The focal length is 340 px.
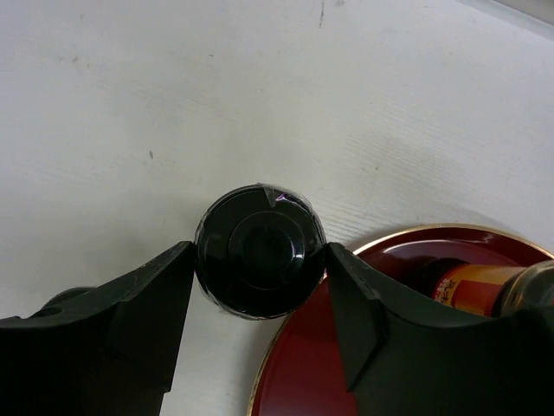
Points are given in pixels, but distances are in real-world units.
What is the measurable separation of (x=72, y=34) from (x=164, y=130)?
0.10m

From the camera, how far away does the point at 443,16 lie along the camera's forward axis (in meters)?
0.29

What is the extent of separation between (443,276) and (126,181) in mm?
231

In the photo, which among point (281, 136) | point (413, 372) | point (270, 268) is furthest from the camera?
point (281, 136)

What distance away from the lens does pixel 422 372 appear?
0.06m

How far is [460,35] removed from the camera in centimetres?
29.4

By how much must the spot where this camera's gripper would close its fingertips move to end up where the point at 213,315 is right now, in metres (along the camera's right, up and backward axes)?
(-0.037, -0.058, -0.096)

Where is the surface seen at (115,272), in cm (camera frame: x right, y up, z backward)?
(-11.1, -4.3, -24.1)

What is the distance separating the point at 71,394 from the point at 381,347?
0.212 feet

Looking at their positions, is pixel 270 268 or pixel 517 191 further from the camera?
pixel 517 191

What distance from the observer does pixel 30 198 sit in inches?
9.47

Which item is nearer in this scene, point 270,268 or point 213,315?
point 270,268

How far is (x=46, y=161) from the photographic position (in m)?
0.24

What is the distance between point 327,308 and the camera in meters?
0.25

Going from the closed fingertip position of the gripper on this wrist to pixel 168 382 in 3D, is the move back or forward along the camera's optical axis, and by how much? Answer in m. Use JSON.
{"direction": "back", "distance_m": 0.036}

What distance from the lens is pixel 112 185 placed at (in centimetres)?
24.7

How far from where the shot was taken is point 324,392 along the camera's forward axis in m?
0.24

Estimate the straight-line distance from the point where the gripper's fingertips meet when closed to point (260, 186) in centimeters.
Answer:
2.8

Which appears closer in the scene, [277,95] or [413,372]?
[413,372]

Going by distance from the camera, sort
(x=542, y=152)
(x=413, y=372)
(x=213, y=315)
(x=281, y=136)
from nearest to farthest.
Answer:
(x=413, y=372), (x=213, y=315), (x=281, y=136), (x=542, y=152)

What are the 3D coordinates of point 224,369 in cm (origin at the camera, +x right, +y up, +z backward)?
(-3.3, -11.3, -24.2)

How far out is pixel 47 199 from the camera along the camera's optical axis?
0.24m

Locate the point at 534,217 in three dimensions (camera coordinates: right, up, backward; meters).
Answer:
(0.223, -0.004, -0.281)

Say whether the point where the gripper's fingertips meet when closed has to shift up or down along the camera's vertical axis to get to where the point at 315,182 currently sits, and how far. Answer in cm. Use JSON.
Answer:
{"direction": "up", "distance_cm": 4.0}

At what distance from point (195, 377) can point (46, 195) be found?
0.17 m

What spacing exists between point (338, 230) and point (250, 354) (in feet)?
0.37

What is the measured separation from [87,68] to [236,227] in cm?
20.7
